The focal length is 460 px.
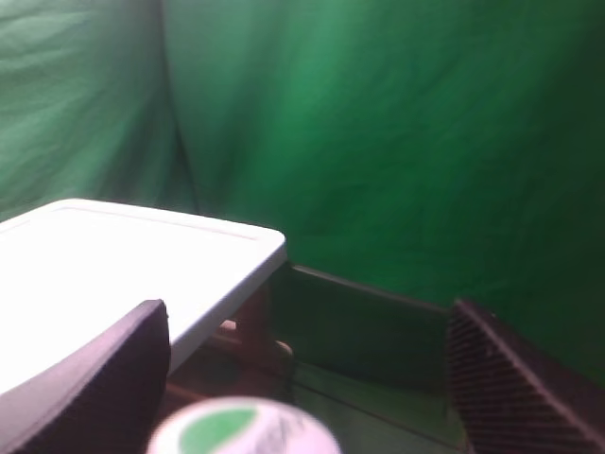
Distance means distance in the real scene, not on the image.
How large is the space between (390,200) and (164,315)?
40.6 cm

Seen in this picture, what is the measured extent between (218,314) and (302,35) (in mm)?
310

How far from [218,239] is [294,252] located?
0.222 meters

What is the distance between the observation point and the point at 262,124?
0.521 m

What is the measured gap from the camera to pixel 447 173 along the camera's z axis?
45.8cm

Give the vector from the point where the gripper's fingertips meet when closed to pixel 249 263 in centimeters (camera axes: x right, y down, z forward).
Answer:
(-3.8, 0.3, 19.1)

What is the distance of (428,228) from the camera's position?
0.487 metres

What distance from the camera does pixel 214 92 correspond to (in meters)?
0.531

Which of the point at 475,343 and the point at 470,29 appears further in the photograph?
the point at 470,29

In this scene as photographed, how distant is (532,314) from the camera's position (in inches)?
18.83

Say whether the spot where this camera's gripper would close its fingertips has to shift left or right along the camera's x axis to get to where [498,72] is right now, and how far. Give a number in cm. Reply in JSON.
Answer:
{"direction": "right", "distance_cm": 16.8}

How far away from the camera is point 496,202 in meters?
0.450

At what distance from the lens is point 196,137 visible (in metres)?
0.564

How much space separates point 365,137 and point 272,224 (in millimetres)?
162

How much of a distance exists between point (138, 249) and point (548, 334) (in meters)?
0.408

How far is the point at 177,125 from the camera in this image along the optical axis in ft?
1.867

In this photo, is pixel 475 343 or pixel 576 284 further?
pixel 576 284

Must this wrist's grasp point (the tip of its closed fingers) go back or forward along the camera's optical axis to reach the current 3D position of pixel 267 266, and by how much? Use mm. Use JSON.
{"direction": "forward", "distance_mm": 198}

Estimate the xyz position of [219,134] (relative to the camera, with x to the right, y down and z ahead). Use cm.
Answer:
(-9.8, -9.1, 54.9)

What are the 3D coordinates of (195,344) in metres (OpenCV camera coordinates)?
(-0.058, 0.072, 0.253)

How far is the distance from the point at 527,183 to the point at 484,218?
5.2cm

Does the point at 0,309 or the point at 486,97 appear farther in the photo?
the point at 486,97

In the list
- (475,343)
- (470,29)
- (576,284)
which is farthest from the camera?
(576,284)

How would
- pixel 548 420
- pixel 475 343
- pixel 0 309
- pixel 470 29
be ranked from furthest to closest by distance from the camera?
pixel 470 29 → pixel 0 309 → pixel 475 343 → pixel 548 420

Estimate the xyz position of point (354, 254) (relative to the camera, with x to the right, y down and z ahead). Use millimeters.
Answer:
(60, 50, 536)

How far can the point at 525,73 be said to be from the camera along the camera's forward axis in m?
0.400

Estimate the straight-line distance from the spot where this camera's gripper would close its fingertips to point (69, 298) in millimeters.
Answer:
227
